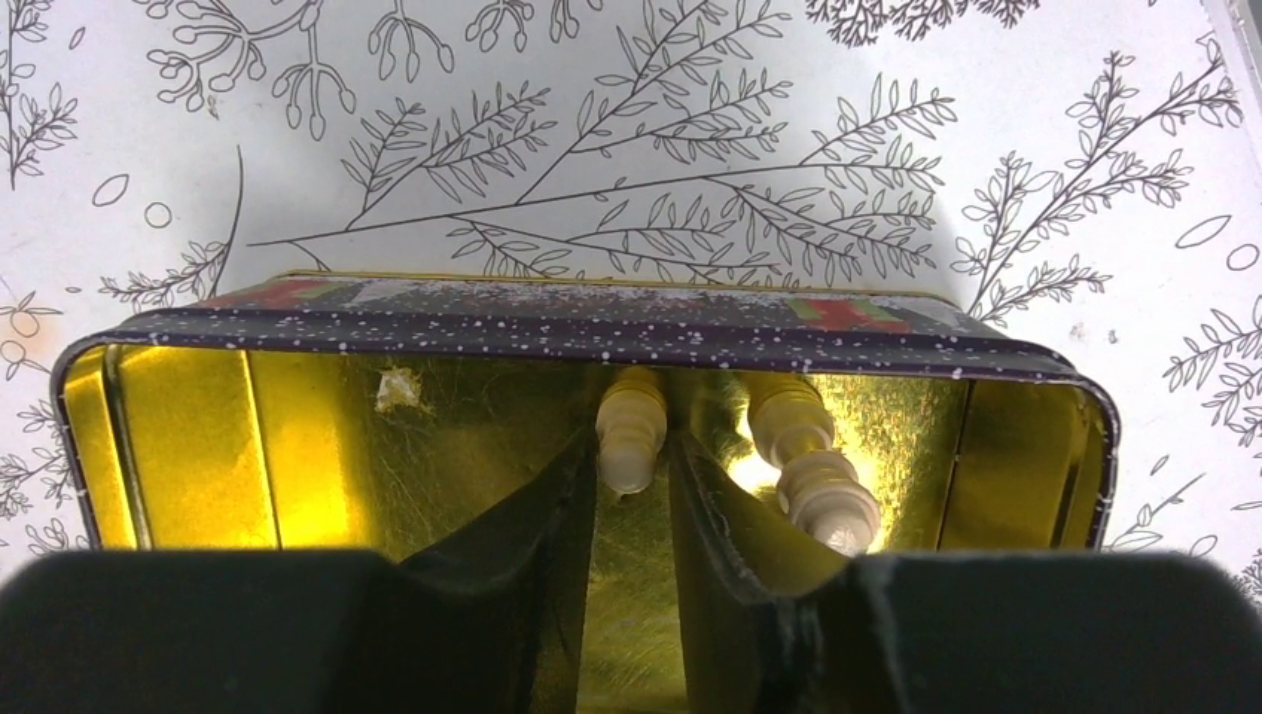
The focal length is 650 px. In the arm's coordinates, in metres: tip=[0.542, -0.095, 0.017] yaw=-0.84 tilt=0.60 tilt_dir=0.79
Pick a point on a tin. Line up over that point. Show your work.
Tin: at (326, 409)
Spot straight below the gripper: (633, 443)
Offset right in the image ≈ -0.075 m
Offset up in the image ≈ 0.006 m
Image right, in the arm's axes = (cos(yaw), sin(yaw)) = (cos(-0.84), sin(-0.84)) = (0.667, -0.745)
Image up, in the arm's axes = (-sin(yaw), cos(yaw)) = (0.745, 0.667)
Move = offset right · image right + offset up · image up = -0.075 · (0.667, -0.745) + 0.006 · (0.745, 0.667) = (-0.046, 0.060) m
Goal = tip + move = (0.542, -0.095) + (-0.046, 0.060) = (0.496, -0.035) m
Distance to move = √((-0.046)² + 0.060²) = 0.076 m
Lined up to begin with (within 0.02 m)? 0.076 ≥ 0.02, so no
